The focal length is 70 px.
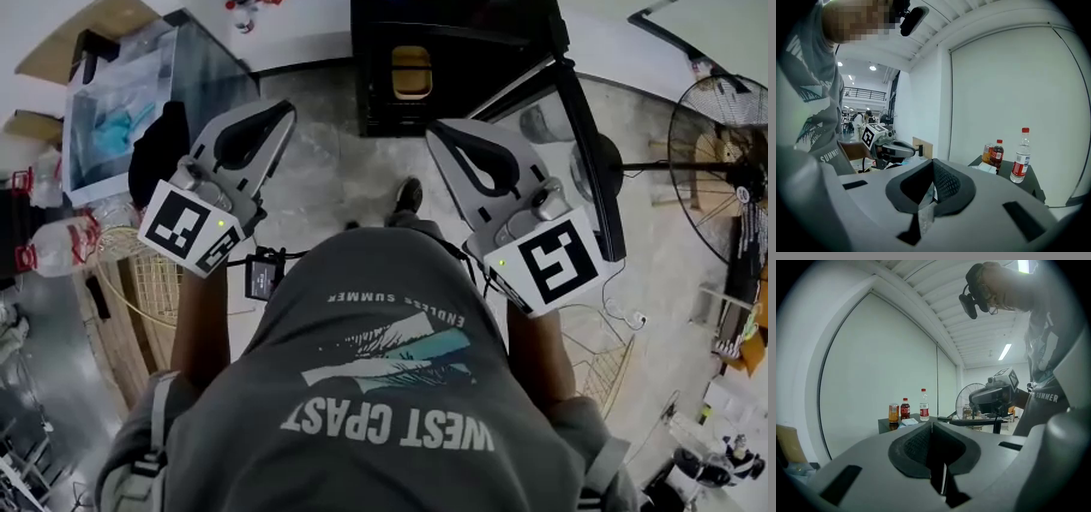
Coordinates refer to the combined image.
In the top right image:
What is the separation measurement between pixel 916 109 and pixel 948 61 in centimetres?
102.9

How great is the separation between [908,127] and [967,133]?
118.6 cm

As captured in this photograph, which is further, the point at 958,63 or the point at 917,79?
the point at 917,79

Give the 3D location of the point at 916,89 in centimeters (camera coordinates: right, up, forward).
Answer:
(-34.7, 70.2, 139.3)

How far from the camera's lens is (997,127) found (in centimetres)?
61.3

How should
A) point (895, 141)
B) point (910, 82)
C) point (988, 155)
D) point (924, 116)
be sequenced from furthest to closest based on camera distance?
point (910, 82) → point (924, 116) → point (988, 155) → point (895, 141)

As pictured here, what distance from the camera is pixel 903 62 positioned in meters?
1.50

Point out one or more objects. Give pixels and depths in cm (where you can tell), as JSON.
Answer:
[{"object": "water bottle", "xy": [1019, 163]}, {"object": "cola bottle", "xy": [998, 153], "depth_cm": 27.6}]

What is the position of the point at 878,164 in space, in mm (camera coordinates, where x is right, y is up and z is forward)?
(-220, -156, 232)

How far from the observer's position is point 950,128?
1.06 meters

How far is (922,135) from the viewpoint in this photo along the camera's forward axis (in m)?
1.17

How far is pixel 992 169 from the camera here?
9.58 inches

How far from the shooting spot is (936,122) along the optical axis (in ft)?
3.17

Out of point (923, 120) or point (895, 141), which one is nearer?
point (895, 141)

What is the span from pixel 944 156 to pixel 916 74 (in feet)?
5.58

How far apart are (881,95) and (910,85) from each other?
154.74 inches

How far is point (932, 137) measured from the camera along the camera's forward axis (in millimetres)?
1008

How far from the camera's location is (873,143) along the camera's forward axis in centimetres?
20.8
